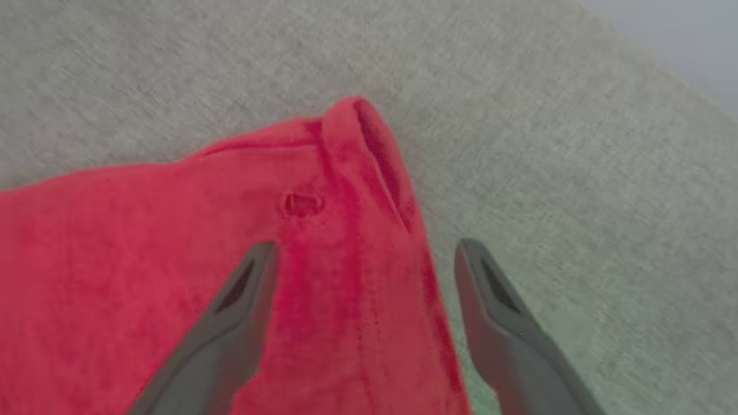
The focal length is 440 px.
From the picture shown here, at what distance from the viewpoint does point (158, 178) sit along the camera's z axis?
0.129 meters

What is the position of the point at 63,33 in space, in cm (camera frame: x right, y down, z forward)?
(-10.5, -6.0, 14.0)

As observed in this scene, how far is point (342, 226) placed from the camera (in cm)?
13.3

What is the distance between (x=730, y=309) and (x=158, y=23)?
0.717 feet

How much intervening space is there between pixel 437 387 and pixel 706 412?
9.1 cm

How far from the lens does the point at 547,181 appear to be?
0.492ft

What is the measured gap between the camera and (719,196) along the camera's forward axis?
0.517 ft

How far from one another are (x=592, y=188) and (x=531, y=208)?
2.4cm

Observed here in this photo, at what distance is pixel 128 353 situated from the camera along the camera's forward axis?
0.397 ft

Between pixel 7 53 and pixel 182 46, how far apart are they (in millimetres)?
59

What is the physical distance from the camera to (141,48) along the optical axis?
0.465ft

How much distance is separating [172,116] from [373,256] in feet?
0.261

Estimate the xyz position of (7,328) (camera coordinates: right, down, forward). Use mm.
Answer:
(-99, 33, 117)

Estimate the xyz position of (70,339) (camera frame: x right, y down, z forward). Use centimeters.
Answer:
(-8.2, 3.6, 11.9)

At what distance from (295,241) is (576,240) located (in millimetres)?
92

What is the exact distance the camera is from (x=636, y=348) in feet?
0.474

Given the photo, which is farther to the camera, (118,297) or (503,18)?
(503,18)

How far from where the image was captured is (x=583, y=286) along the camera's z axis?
0.146 metres

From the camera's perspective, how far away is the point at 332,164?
13.4cm
